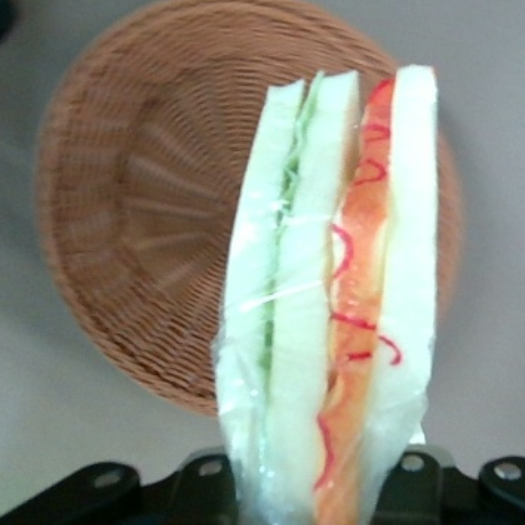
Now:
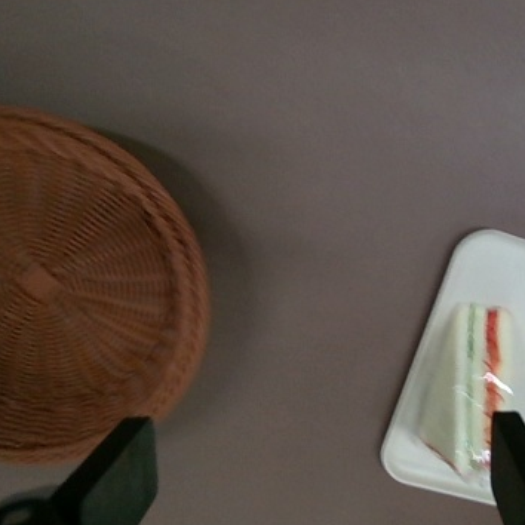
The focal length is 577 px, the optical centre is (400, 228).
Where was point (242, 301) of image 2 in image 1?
[466, 291]
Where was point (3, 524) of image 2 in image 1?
on the gripper
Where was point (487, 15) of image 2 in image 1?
out of view
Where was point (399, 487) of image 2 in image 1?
out of view
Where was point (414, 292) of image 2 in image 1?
out of view
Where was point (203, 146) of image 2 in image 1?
[477, 97]
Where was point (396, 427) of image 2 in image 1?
out of view
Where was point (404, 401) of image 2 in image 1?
out of view
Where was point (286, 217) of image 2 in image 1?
out of view
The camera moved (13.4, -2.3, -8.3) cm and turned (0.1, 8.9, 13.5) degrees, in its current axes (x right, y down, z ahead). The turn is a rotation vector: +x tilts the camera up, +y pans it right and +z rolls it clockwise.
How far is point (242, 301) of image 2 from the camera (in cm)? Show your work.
Same point in image 1: (466, 291)
Lens distortion: small
Without the rotation = (466, 291) rotated by (-0.1, -8.9, -13.5) degrees = (390, 285)
Parallax in x = 390 - 242 = 148 px
Pixels from centre = 390 - 400 = -10 px
Depth = (focal length * move right - pixels from centre * move ahead) / parallax = (577 * 13.4 - (-10) * (-8.3)) / 148 = (7731.8 - 83) / 148 = 7648.8 / 148 = 51.7 cm
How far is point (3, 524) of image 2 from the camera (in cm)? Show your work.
Same point in image 1: it moves with the camera, so can't triangulate
Estimated depth ~ 9.8 cm
